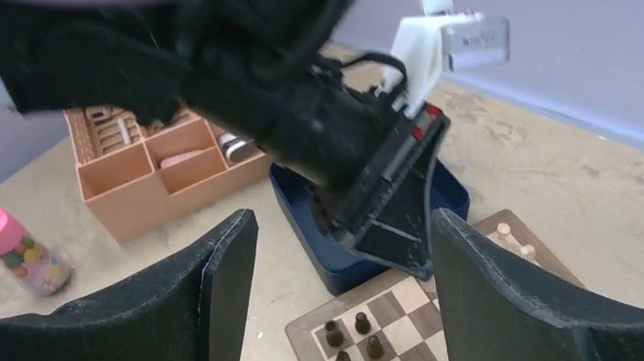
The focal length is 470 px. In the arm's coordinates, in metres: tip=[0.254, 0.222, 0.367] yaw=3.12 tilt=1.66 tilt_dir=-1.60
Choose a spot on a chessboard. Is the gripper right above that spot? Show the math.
Chessboard: at (350, 357)
Going straight down, the gripper lands: below the picture
Error right in the picture ≈ -0.028 m
Error up in the picture ≈ 0.088 m
Picture right, in the arm's axes = (cos(yaw), sin(yaw)) = (cos(3.12), sin(3.12)) = (-1.000, 0.022)
Picture up, in the arm's axes = (-sin(yaw), cos(yaw)) = (-0.022, -1.000)
Move = error right × picture right + error up × picture up = -0.028 × (-1.000, 0.022) + 0.088 × (-0.022, -1.000) = (0.026, -0.089) m
Goal = tip + move = (0.254, 0.222) + (0.026, -0.089) = (0.280, 0.133) m
Distance to move = √(0.026² + (-0.089)²) = 0.093 m
Lined up (within 0.02 m)? 0.093 ≥ 0.02, so no
